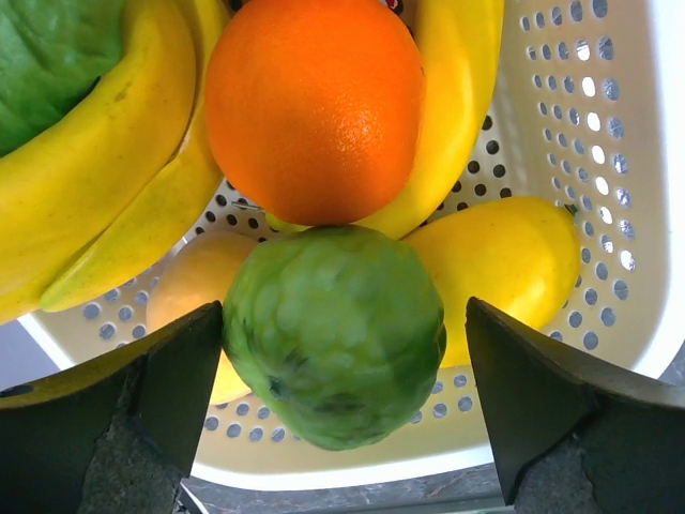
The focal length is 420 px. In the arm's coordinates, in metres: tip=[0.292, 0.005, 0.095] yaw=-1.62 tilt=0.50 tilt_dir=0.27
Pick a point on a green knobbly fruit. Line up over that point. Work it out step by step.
Green knobbly fruit: at (334, 329)
Going straight down, the gripper lands at: (343, 311)
Gap right in the picture ≈ 0.004 m
Gap up in the picture ≈ 0.014 m, ignoring height (the point only appears below the landing spot because of the viewpoint)
Picture right, in the arm's axes = (cos(yaw), sin(yaw)) = (cos(-1.62), sin(-1.62)) = (-0.049, -0.999)
Picture up, in the arm's axes = (-sin(yaw), cos(yaw)) = (0.999, -0.049)
Move = gap right * picture right + gap up * picture up = 0.004 * (-0.049, -0.999) + 0.014 * (0.999, -0.049) = (0.014, -0.005) m
Goal = tip + move = (0.292, 0.005) + (0.014, -0.005) = (0.306, 0.000) m
Distance to move = sqrt(0.014^2 + (-0.005)^2) = 0.015 m
Lined up to begin with (within 0.02 m)? 0.015 < 0.02, so yes
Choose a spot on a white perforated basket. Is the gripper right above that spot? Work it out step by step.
White perforated basket: at (583, 125)
Going straight down, the gripper lands at: (343, 311)
Gap right in the picture ≈ 0.078 m
Gap up in the picture ≈ 0.061 m
Picture right, in the arm's axes = (cos(yaw), sin(yaw)) = (cos(-1.62), sin(-1.62)) = (-0.049, -0.999)
Picture up, in the arm's axes = (-sin(yaw), cos(yaw)) = (0.999, -0.049)
Move = gap right * picture right + gap up * picture up = 0.078 * (-0.049, -0.999) + 0.061 * (0.999, -0.049) = (0.057, -0.081) m
Goal = tip + move = (0.292, 0.005) + (0.057, -0.081) = (0.349, -0.076) m
Distance to move = sqrt(0.057^2 + (-0.081)^2) = 0.099 m
Lined up (within 0.02 m)? 0.099 >= 0.02, so no
